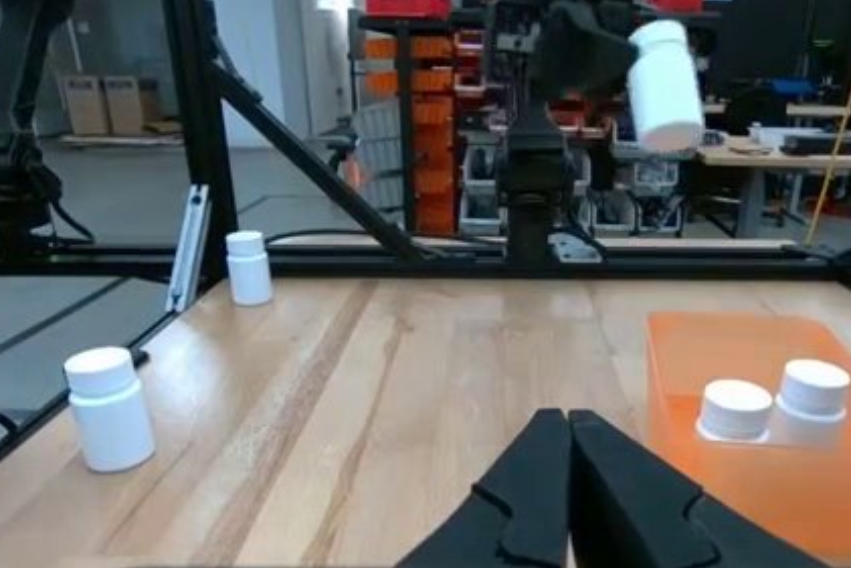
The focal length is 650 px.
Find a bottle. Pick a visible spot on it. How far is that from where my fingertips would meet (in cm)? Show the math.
Where the fingertips would meet: pixel (560, 429), depth ≈ 10.9 cm
Bottle: pixel (106, 401), depth ≈ 37.4 cm
Ahead = object depth − fingertip depth = 37.4 − 10.9 = 26.5 cm
Right of the fingertips ≈ -23.8 cm
Down from the fingertips ≈ 2.9 cm
Total distance = √(ahead² + right² + down²) = √(26.5² + (-23.8)² + 2.9²) = 35.7 cm
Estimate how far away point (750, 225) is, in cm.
247.9
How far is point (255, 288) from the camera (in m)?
0.637
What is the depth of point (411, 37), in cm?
241.8
